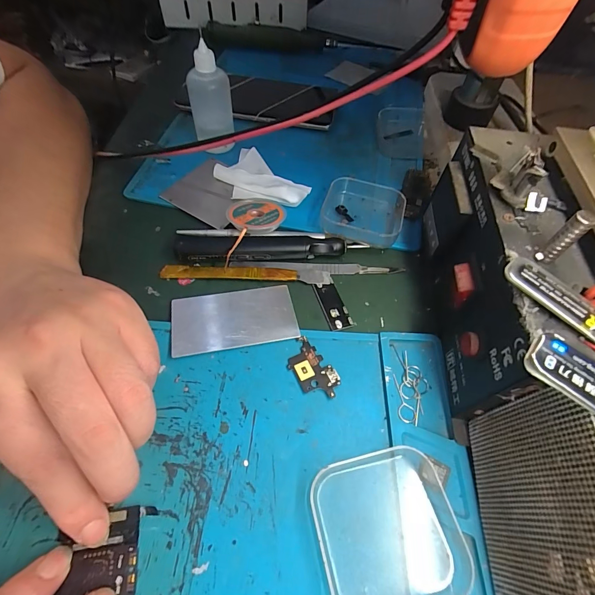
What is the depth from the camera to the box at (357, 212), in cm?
27.5
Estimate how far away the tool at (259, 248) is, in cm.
25.2
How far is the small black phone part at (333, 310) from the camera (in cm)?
23.8
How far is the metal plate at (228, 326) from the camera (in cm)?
22.7
